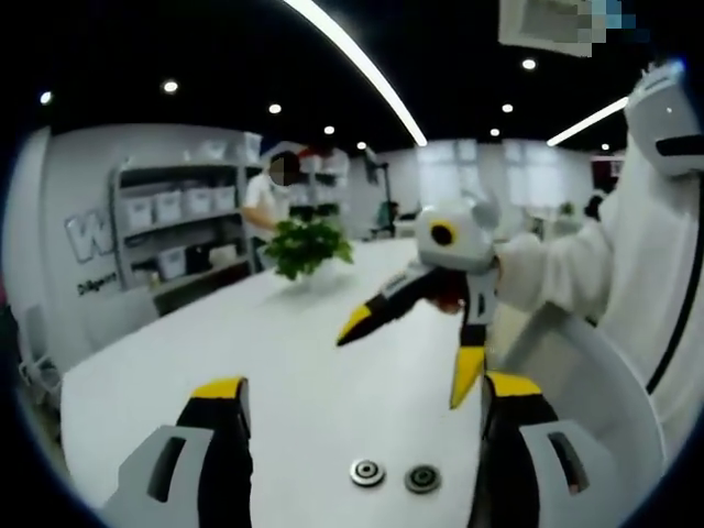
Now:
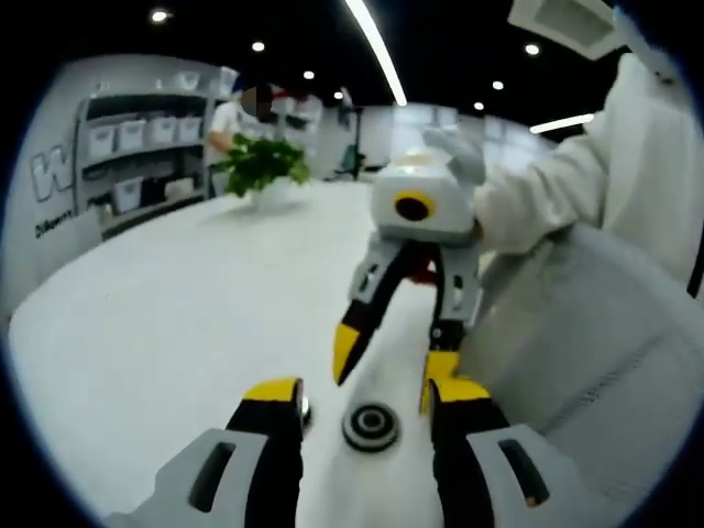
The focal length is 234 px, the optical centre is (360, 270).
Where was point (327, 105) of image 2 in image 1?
[352, 156]
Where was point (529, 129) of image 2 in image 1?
[546, 143]
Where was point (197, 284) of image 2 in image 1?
[275, 378]
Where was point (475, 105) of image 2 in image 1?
[491, 131]
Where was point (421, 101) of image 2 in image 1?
[441, 138]
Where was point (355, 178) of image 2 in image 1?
[393, 234]
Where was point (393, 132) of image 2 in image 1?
[419, 173]
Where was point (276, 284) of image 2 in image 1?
[344, 376]
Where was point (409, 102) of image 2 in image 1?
[429, 141]
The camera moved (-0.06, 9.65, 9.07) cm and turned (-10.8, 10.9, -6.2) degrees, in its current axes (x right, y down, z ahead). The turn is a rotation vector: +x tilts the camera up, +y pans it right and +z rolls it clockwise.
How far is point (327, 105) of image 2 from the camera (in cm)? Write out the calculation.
Same point in image 1: (352, 156)
Lens distortion: too large to triangulate
Depth by eye ≈ 415.6 cm
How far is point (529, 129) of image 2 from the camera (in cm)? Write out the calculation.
Same point in image 1: (546, 143)
Lens distortion: too large to triangulate
Depth by eye ≈ 338.6 cm
